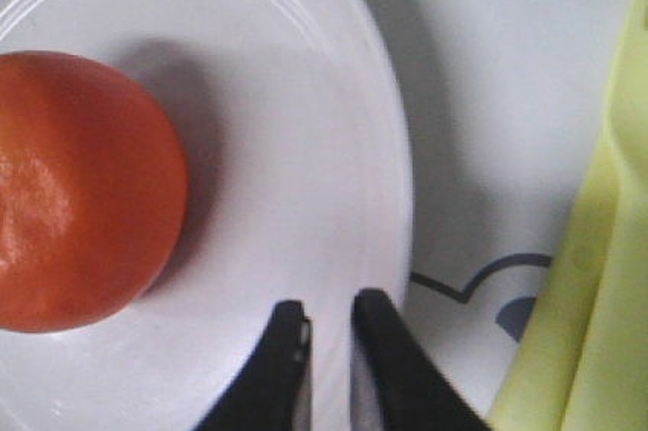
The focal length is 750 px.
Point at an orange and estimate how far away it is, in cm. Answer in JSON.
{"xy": [43, 173], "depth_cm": 16.3}
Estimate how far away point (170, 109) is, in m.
0.221
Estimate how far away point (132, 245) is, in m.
0.174
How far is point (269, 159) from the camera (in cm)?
20.5
